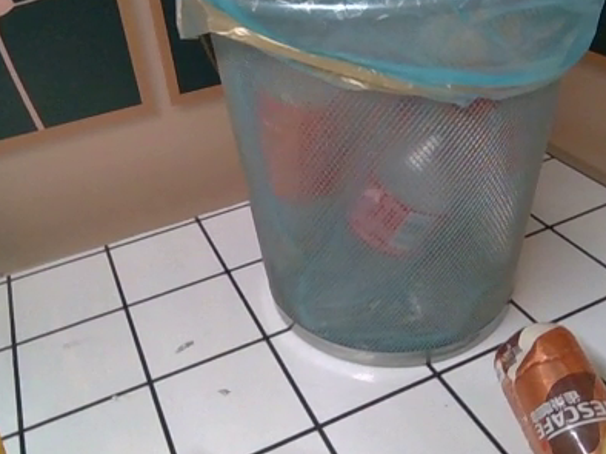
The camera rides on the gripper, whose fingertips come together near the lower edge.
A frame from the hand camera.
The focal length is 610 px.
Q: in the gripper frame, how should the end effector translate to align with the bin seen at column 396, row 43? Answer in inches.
2.0 inches right, 0.8 inches up
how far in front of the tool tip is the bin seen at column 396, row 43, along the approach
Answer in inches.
9.4 inches
